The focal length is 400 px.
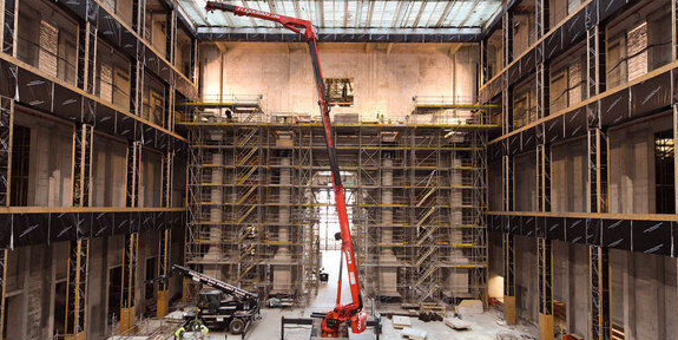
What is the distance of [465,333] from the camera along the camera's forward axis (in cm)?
1770

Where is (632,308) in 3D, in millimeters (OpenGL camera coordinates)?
(9999, -4722, -13739)

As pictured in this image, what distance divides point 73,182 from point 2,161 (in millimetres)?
3335

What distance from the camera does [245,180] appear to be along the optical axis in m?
23.5

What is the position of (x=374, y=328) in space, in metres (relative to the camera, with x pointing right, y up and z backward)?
(1.55, -6.99, -17.58)

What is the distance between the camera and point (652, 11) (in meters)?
13.0

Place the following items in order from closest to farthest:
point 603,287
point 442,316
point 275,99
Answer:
point 603,287 → point 442,316 → point 275,99

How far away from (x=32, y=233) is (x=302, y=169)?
1372 centimetres

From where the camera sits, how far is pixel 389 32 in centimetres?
2392

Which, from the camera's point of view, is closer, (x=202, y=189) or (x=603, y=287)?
(x=603, y=287)

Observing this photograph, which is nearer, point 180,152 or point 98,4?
point 98,4

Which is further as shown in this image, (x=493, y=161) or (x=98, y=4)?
(x=493, y=161)

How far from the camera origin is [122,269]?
18099 millimetres

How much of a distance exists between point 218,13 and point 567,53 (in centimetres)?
1792

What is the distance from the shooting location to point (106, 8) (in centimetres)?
1527

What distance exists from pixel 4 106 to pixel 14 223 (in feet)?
10.6

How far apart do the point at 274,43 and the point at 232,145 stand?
690cm

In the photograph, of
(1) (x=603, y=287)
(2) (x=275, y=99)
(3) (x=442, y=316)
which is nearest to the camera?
(1) (x=603, y=287)

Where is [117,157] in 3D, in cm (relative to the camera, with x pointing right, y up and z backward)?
(-1034, 58, -1836)

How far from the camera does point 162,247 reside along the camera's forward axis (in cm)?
2049

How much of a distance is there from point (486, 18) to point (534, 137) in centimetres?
935

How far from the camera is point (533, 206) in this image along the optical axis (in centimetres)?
2011

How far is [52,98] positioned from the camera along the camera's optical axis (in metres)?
12.4
